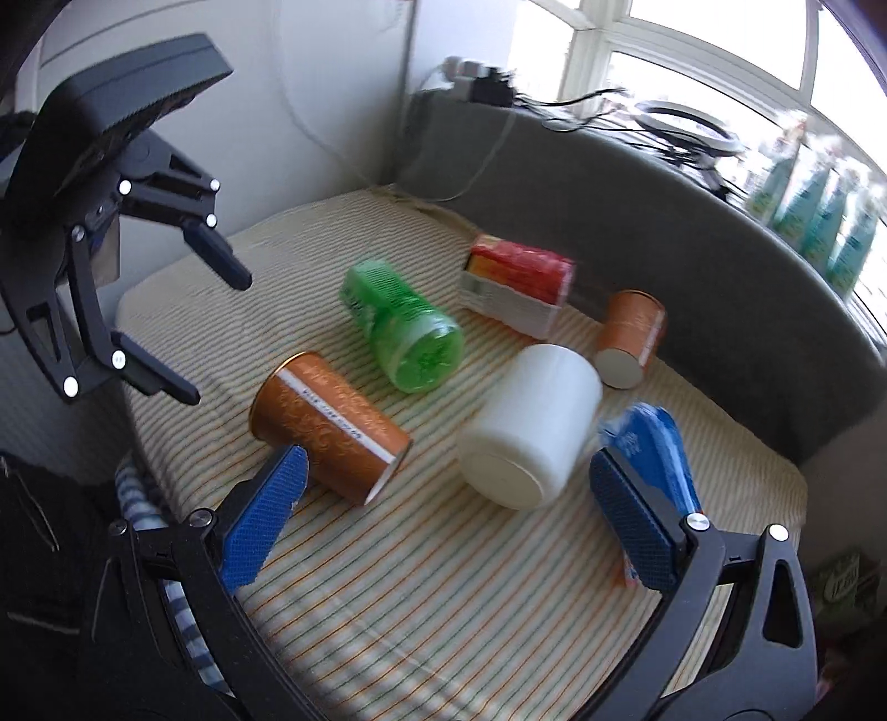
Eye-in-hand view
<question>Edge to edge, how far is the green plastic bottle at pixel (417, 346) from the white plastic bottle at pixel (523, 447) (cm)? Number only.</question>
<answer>4</answer>
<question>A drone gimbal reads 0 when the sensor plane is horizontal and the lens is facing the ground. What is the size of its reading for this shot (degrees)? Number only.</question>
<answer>43</answer>
